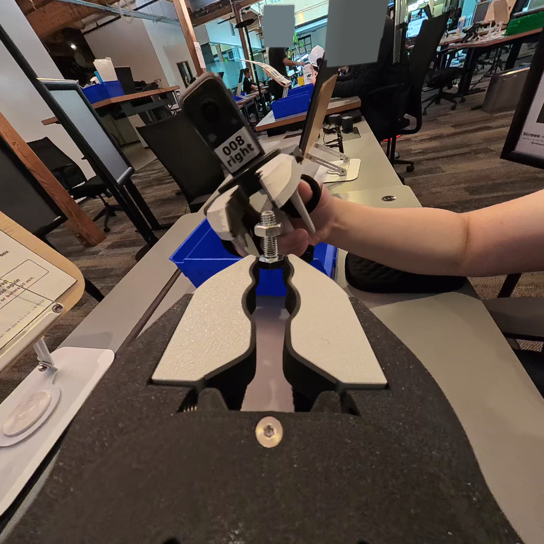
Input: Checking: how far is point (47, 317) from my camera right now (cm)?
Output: about 30.3 centimeters
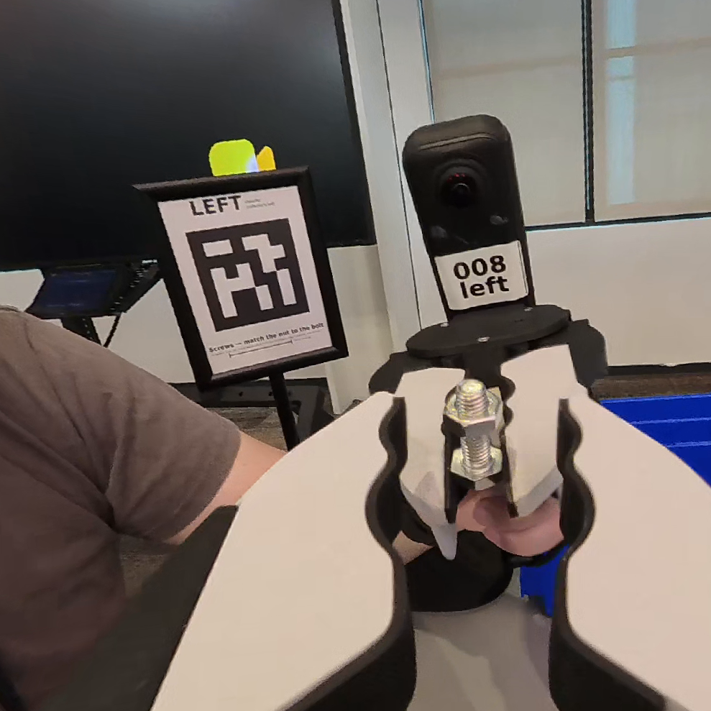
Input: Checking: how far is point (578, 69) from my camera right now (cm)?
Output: about 261.6 centimeters
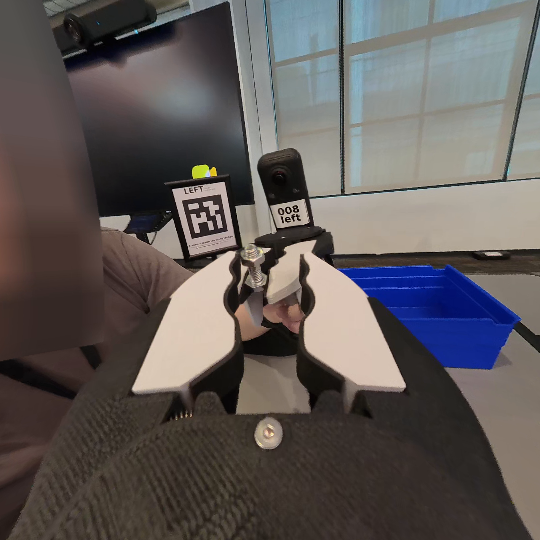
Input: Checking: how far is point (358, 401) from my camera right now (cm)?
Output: about 6.3 centimeters
